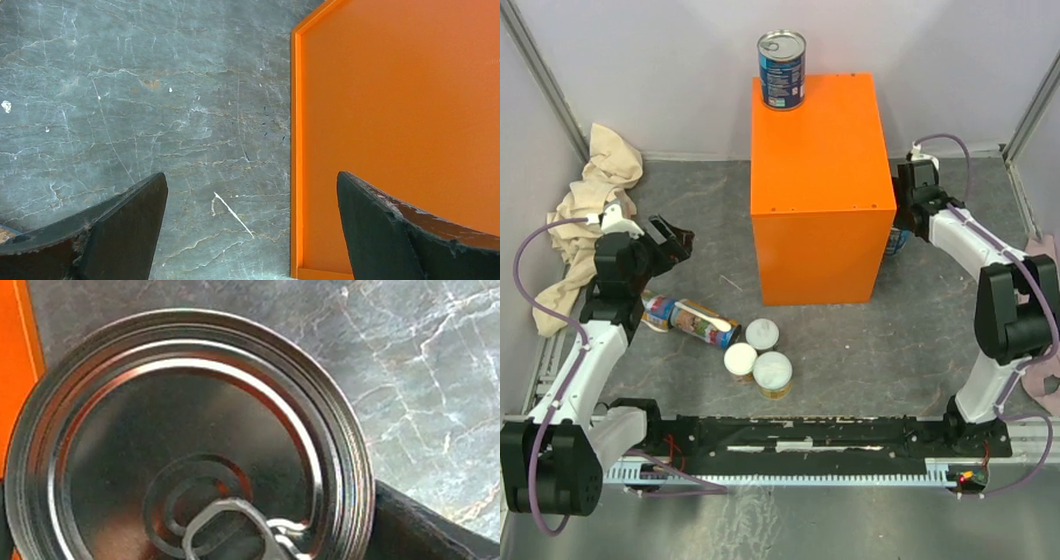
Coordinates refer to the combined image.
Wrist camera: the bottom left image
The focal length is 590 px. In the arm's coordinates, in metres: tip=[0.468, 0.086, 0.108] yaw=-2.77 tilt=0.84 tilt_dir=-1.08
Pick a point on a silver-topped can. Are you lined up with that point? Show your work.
Silver-topped can: at (159, 447)
Spot straight below the gripper: (183, 501)
Gap right in the picture ~ -0.004 m
Gap up in the picture ~ 0.014 m
Picture right, in the arm's axes = (cos(yaw), sin(yaw)) = (cos(-2.77), sin(-2.77)) = (-0.932, -0.363)
Picture up, in the arm's axes = (-sin(yaw), cos(yaw)) = (0.363, -0.932)
Move = gap right * picture right + gap up * picture up = -0.004 * (-0.932, -0.363) + 0.014 * (0.363, -0.932) = (0.009, -0.012) m
Target = tip + move = (0.468, 0.086) + (0.009, -0.012) = (0.477, 0.074) m
Distance to move = sqrt(0.009**2 + (-0.012)**2) = 0.015 m
Lined up (within 0.02 m)? 0.015 < 0.02, so yes
